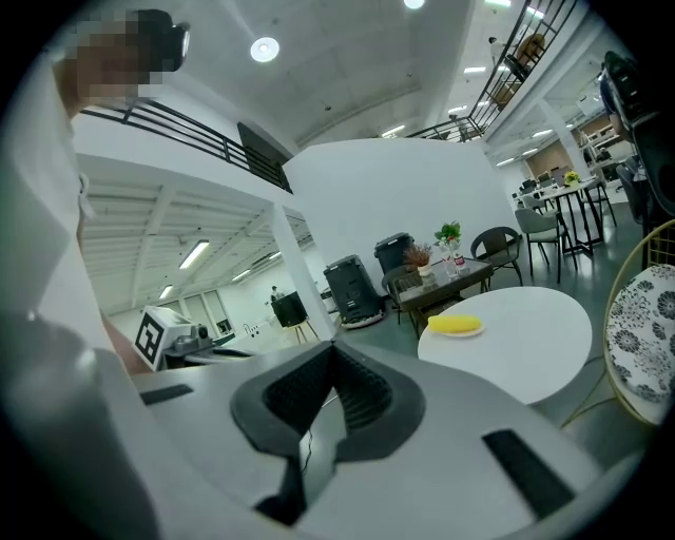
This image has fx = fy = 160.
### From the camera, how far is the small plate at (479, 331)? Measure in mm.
345 millimetres from the camera.

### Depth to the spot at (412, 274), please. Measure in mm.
That's 1399 millimetres.

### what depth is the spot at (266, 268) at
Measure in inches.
The depth is 197.5 inches.

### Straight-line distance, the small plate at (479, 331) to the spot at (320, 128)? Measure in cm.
Best guess: 667.7 centimetres.

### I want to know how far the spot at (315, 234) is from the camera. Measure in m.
About 3.168 metres from the camera.

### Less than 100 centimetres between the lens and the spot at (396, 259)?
no

